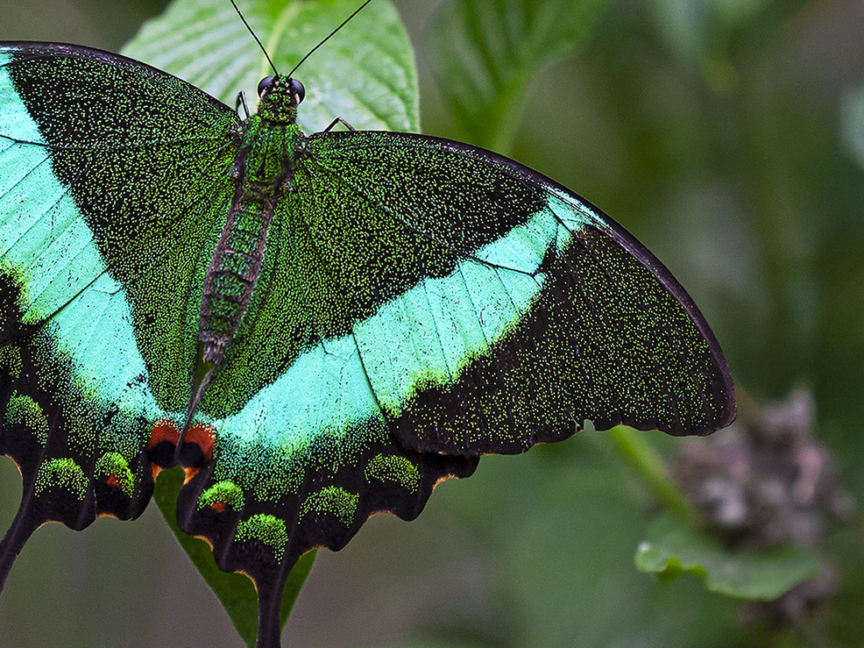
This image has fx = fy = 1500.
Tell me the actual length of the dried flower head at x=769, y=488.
Roughly 22 millimetres.
